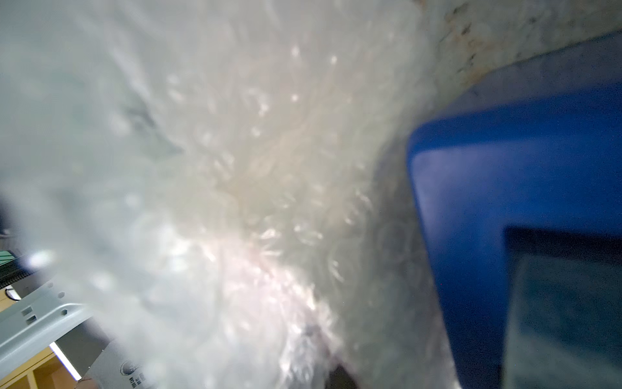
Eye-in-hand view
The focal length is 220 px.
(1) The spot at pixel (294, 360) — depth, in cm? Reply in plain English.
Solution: Measured from the camera, the spot at pixel (294, 360) is 7.2 centimetres away.
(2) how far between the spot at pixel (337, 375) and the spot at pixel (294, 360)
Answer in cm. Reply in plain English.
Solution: A string stretched from the spot at pixel (337, 375) to the spot at pixel (294, 360) would measure 1.5 centimetres.
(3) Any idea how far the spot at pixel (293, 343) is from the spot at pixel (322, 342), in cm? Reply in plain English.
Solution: The distance separating the spot at pixel (293, 343) and the spot at pixel (322, 342) is roughly 1.0 centimetres.
